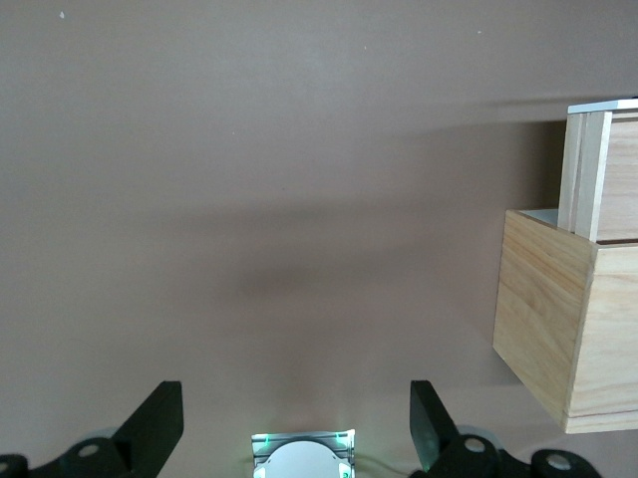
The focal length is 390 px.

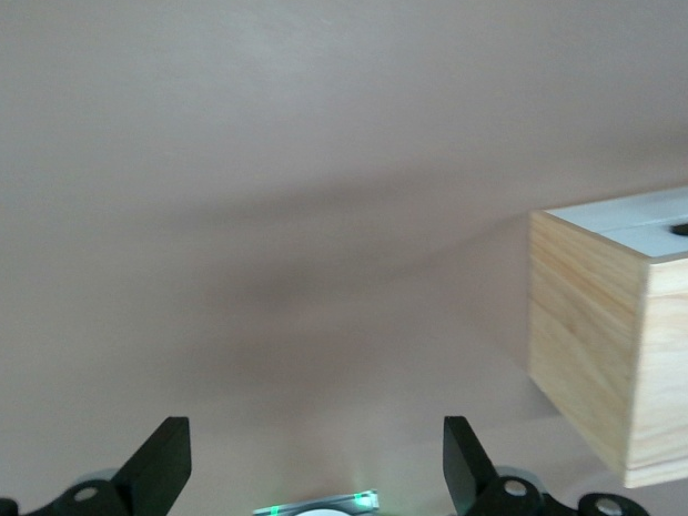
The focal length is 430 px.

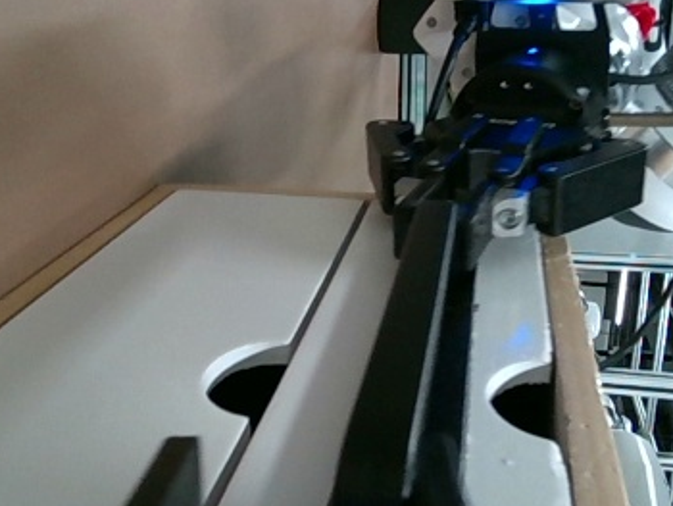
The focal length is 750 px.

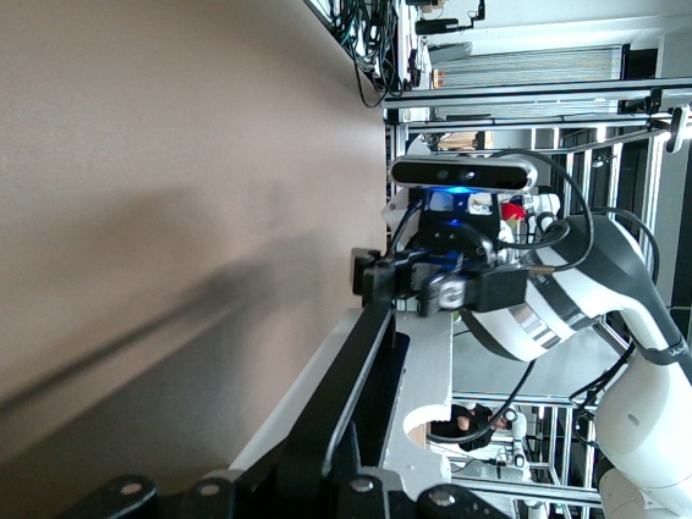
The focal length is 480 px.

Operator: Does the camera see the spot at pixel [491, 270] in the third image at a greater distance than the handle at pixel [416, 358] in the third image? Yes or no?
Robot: Yes.
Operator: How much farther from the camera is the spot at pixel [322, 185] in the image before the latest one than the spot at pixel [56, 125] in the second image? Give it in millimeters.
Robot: 348 mm.
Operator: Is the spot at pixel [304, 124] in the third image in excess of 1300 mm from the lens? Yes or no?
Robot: No.
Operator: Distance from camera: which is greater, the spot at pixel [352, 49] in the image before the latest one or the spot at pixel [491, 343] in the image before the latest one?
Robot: The spot at pixel [352, 49] in the image before the latest one.
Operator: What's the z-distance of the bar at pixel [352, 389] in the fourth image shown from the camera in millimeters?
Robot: About 155 mm.
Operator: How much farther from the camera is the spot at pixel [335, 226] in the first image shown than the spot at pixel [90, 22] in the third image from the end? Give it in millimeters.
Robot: 181 mm.
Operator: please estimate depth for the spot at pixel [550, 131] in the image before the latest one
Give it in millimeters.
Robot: About 330 mm.
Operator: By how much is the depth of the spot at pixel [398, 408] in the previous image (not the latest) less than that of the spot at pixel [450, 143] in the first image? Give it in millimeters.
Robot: 431 mm.
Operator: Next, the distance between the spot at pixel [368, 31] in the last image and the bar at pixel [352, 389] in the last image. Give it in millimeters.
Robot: About 1050 mm.
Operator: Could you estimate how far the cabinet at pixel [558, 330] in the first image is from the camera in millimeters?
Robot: About 505 mm.
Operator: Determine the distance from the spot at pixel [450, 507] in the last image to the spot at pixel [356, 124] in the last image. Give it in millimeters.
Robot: About 966 mm.
